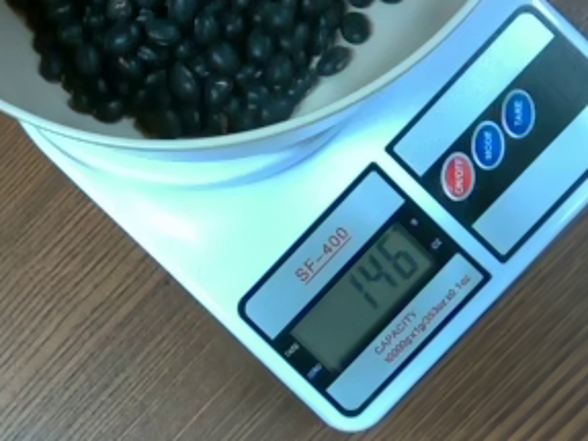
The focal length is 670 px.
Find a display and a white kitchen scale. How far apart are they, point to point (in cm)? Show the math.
Display: at (357, 308), depth ≈ 22.3 cm
White kitchen scale: at (347, 257), depth ≈ 22.3 cm
Offset across the image ≈ 1.7 cm
Depth offset = 22.3 - 22.3 = 0.0 cm
Total distance = sqrt(offset across the image^2 + depth offset^2) = sqrt(1.7^2 + 0.0^2) = 1.7 cm
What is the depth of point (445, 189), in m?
0.221
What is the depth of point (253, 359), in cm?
24.5
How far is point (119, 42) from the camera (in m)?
0.198
